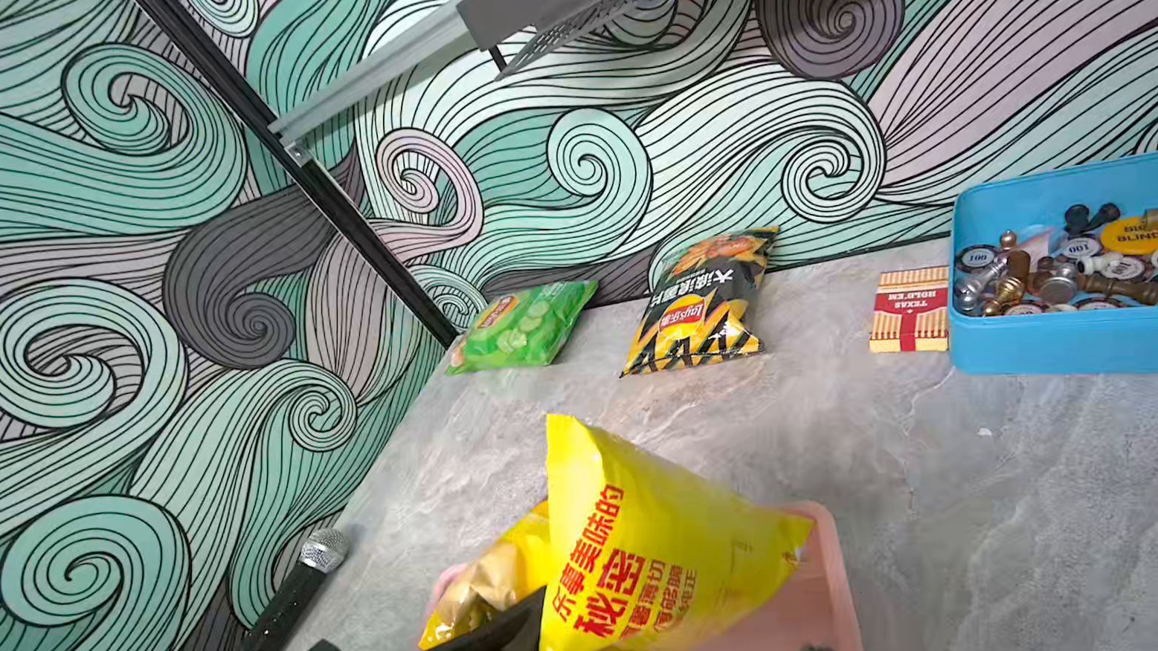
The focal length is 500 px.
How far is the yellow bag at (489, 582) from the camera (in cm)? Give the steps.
True span: about 2.7 cm
Opposite edges: (473, 562), (510, 607)
Apparent span = sqrt((510 - 473)^2 + (607 - 562)^2) = 58 px
Depth = focal length * true span / apparent span = 500 * 2.7 / 58 = 23.3 cm
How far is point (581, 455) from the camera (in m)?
0.176
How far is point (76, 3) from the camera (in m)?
0.588
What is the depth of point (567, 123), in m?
0.634
